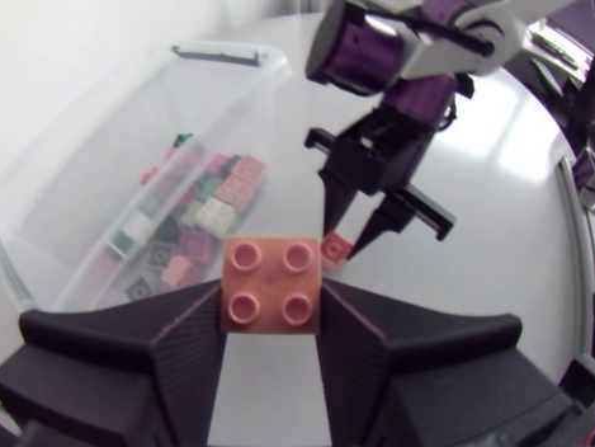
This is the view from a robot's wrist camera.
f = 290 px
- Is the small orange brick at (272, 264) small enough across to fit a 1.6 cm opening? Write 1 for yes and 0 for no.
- 0
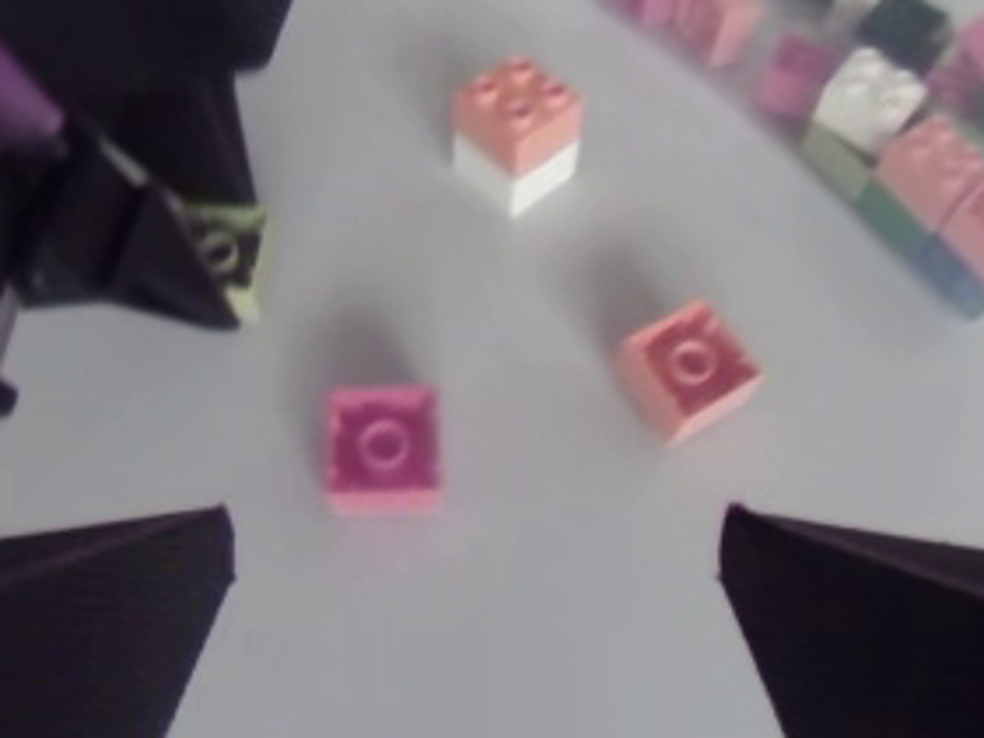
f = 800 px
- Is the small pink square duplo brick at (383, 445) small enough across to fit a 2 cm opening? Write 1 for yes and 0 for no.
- 0
